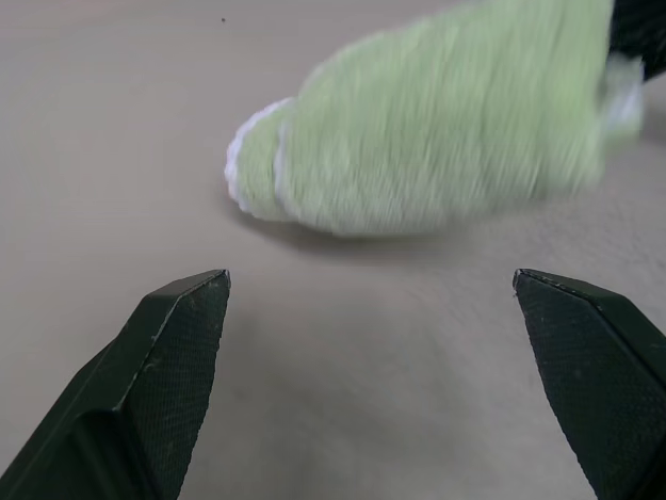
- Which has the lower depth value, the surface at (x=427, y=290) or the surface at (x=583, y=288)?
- The nearer one is the surface at (x=583, y=288).
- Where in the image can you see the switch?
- I can't find the switch in this picture.
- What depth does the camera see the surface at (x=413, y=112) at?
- That's 12.0 centimeters.
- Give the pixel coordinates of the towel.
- (x=439, y=122)
